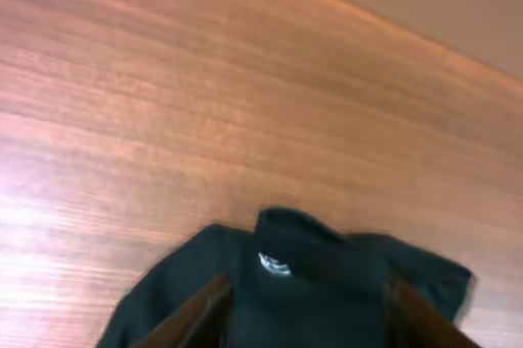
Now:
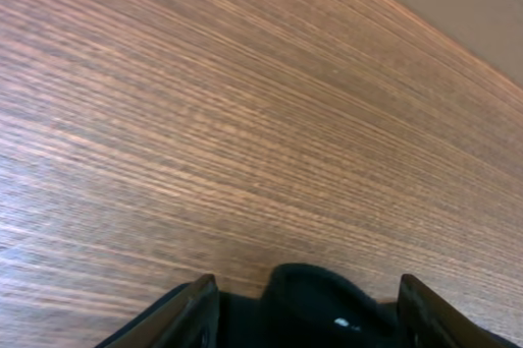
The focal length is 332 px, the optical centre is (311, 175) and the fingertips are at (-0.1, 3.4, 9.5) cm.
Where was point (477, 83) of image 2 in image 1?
[429, 64]
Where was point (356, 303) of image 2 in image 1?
[321, 230]
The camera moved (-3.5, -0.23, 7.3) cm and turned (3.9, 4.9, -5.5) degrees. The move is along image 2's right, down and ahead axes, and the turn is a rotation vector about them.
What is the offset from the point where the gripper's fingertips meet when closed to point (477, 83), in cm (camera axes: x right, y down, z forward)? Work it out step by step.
Same point in image 1: (429, 64)
Lens distortion: small
Corrected for the turn = (429, 64) rotated by (-3.9, -4.9, 5.5) degrees = (405, 101)
Shift in x = 405 - 477 = -72 px
Pixels from centre = 405 - 311 = 94 px
Depth = (focal length · move right - pixels from centre · move ahead) / shift = (332 · (-3.5) - 94 · 7.3) / (-72) = (-1162 - 686.2) / (-72) = -1848.2 / (-72) = 25.7 cm
Right of the camera ≈ 13.0 cm
Down from the camera ≈ -7.1 cm
Offset = (right, down, depth) - fingertips = (13.0, -7.1, 25.7) - (-0.1, 3.4, 9.5) = (13.1, -10.5, 16.2) cm
Would the fingertips close on that exact spot? no
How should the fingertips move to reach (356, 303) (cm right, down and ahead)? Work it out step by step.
Same point in image 1: (321, 230)
Lens distortion: small
Corrected for the turn = (321, 230) rotated by (-3.9, -4.9, 5.5) degrees = (286, 253)
Shift in x = 286 - 356 = -70 px
Pixels from centre = 286 - 311 = -25 px
Depth = (focal length · move right - pixels from centre · move ahead) / shift = (332 · (-3.5) - (-25) · 7.3) / (-70) = (-1162 - (-182.5)) / (-70) = -979.5 / (-70) = 14.0 cm
Right of the camera = (x - centre x) · depth / focal length = (356 - 311) · 14.0 / 332 = 1.9 cm
Down from the camera = (y - centre y) · depth / focal length = (303 - 175) · 14.0 / 332 = 5.4 cm
Offset = (right, down, depth) - fingertips = (1.9, 5.4, 14.0) - (-0.1, 3.4, 9.5) = (2.0, 2.0, 4.5) cm
Would the fingertips close on that exact spot? no
